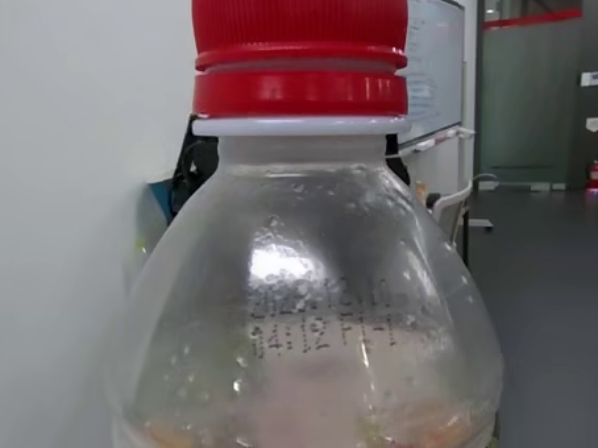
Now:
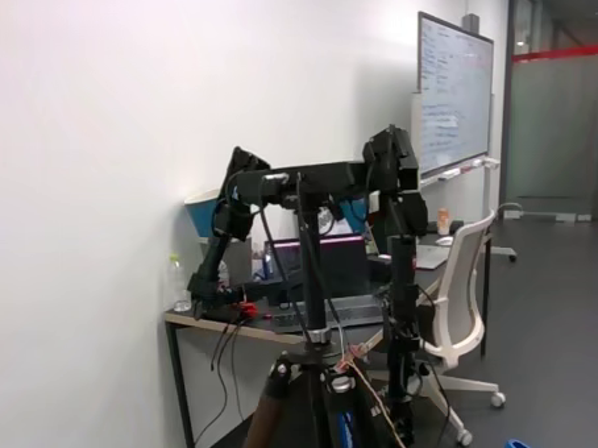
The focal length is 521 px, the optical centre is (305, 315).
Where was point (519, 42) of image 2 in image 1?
[489, 9]
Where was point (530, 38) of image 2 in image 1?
[500, 5]
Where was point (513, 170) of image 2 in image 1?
[486, 141]
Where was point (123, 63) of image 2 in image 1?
[71, 31]
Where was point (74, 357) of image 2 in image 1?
[36, 352]
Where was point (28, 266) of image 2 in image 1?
out of view
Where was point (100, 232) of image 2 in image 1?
[57, 217]
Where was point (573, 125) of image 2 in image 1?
[546, 93]
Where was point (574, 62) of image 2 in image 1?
[546, 28]
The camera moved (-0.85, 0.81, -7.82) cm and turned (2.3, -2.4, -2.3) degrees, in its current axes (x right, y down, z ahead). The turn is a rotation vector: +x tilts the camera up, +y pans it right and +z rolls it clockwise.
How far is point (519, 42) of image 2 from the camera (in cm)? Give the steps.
Match in image 1: (489, 9)
Lens distortion: small
With the camera's turn undone = (489, 9) rotated by (-2.3, 2.4, 2.3) degrees = (521, 40)
Shift in x = 521 - 519 = 2 px, too small to triangulate
Depth by eye ≈ 570.1 cm
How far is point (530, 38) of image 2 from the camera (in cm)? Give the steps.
Match in image 1: (500, 5)
Lens distortion: small
With the camera's turn undone = (500, 5) rotated by (-2.3, 2.4, 2.3) degrees = (532, 36)
Shift in x = 532 - 530 = 2 px, too small to triangulate
Depth by eye ≈ 564.7 cm
